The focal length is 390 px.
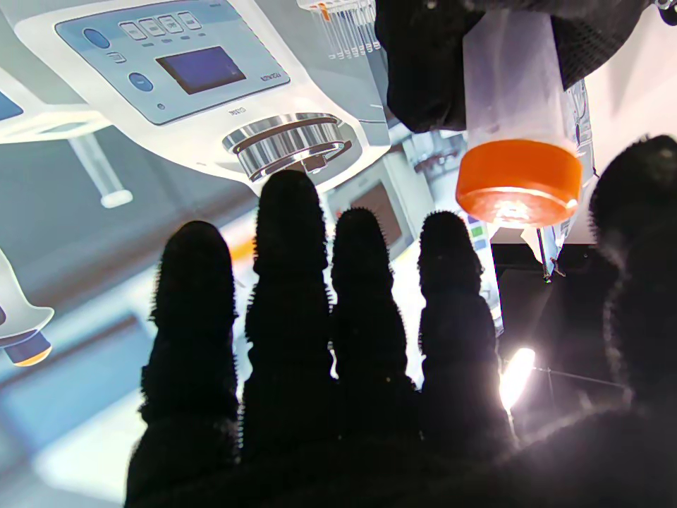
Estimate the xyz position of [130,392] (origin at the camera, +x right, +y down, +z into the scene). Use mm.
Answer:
(-278, 186, 539)

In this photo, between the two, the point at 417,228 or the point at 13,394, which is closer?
the point at 13,394

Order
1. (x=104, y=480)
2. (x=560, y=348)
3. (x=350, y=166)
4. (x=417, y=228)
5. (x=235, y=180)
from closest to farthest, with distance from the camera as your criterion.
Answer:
(x=104, y=480) < (x=235, y=180) < (x=350, y=166) < (x=417, y=228) < (x=560, y=348)

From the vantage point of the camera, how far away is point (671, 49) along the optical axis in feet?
9.048

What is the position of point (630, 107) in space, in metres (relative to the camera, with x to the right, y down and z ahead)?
(2.540, -1.277, 3.133)

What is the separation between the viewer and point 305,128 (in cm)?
81.8

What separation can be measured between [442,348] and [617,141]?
4186 millimetres

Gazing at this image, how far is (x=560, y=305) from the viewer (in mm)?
3230

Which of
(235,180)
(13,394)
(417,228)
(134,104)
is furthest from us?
(417,228)

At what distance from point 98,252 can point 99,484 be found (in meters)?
0.294

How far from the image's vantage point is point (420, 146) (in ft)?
3.924

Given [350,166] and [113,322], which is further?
[350,166]

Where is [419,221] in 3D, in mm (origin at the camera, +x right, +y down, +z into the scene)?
(244, -98, 1141)

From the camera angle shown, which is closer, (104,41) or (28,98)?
(28,98)

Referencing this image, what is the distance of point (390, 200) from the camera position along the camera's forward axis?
1047mm

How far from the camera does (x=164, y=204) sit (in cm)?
59.1

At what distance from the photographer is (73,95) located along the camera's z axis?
52.6 centimetres

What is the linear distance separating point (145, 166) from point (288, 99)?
0.332 metres

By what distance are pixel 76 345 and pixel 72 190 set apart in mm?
196

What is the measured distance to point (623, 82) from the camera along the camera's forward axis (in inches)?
122.20

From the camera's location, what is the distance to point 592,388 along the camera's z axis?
2.698 meters

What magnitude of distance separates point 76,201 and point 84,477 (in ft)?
1.129

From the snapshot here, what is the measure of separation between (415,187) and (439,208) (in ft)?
0.443
